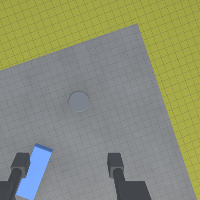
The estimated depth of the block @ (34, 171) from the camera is 29.3 cm.
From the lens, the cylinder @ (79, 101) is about 25.4 cm away.
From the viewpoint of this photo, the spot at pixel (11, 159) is 30.5 cm away.
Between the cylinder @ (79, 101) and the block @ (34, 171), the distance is 13.5 cm.
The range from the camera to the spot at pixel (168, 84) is 33.3 cm.
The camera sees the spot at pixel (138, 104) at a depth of 32.6 cm.
